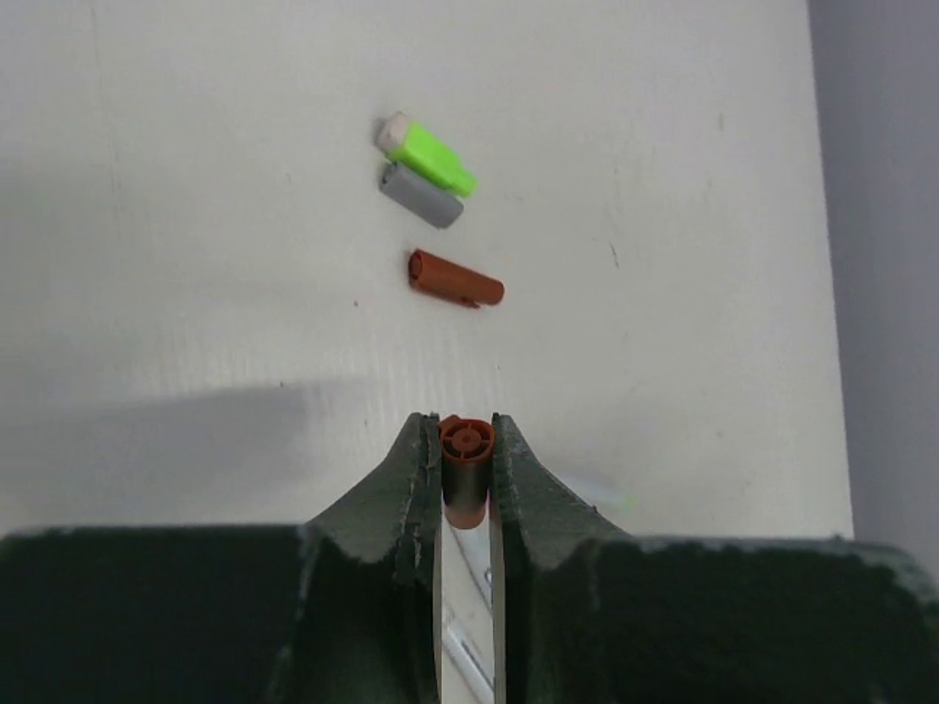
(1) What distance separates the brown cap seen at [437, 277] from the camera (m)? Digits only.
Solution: 0.212
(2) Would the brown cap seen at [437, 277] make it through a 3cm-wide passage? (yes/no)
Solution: yes
